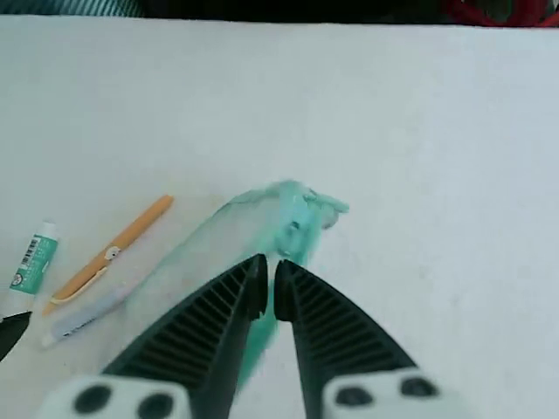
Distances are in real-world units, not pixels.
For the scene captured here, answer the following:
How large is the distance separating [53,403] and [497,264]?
0.34 m

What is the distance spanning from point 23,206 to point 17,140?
0.07 metres

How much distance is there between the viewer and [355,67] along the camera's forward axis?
0.40 metres

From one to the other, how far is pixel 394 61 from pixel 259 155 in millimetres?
171

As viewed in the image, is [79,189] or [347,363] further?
[79,189]

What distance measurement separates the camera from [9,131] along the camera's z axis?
0.39 metres

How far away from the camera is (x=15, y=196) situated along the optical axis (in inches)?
14.43

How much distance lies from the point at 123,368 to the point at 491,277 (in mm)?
320

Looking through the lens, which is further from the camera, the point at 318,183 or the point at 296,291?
the point at 318,183

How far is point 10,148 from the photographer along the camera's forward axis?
1.265 ft

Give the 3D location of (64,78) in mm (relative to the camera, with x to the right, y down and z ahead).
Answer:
(-235, -137, 412)

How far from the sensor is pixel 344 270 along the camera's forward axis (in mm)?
332

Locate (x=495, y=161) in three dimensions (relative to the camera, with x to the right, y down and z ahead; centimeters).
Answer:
(19.0, -4.5, 36.3)

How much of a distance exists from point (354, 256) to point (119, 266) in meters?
0.20

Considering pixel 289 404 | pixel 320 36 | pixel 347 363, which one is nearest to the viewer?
pixel 347 363

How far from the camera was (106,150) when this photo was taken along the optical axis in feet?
1.25

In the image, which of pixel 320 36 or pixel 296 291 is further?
pixel 320 36

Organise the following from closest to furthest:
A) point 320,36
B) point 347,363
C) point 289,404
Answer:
1. point 347,363
2. point 289,404
3. point 320,36

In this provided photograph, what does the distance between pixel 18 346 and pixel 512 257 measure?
0.41 metres

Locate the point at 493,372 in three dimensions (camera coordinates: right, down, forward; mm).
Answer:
(157, 126, 305)

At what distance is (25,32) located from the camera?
43.8cm

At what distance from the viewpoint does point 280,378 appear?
0.998 ft

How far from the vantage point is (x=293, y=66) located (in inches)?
15.96
